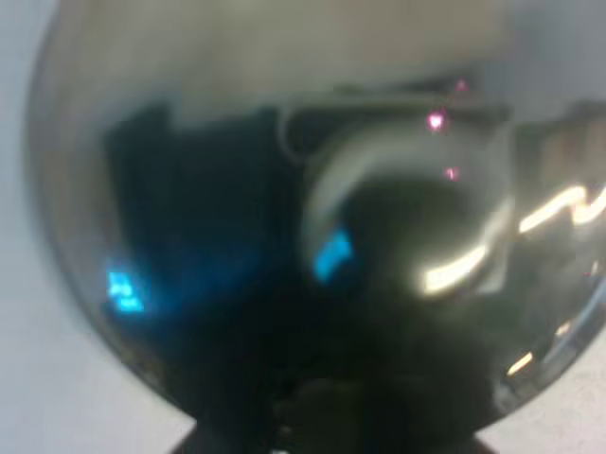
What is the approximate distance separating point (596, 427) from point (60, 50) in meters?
0.19

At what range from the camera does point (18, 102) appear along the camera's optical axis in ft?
0.50

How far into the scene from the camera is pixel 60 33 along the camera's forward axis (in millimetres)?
148

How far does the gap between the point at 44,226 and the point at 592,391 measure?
0.17m

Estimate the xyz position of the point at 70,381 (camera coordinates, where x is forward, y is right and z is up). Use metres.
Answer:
(0.170, -0.068, -0.046)

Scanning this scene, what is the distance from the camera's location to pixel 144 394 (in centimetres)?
17.2

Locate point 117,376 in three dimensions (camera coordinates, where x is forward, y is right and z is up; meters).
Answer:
(0.171, -0.054, -0.045)

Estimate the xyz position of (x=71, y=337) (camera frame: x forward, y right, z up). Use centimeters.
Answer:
(16.7, -6.6, -3.2)

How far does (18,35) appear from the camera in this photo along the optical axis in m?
0.15

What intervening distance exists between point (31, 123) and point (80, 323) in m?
0.06

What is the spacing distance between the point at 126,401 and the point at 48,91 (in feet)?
0.30

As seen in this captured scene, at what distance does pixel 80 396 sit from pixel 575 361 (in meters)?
0.15

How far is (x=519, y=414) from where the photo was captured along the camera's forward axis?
0.18 meters

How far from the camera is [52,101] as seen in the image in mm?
152

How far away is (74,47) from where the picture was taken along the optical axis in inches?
5.89

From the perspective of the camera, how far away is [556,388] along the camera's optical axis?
0.18 metres

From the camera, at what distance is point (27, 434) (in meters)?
0.17
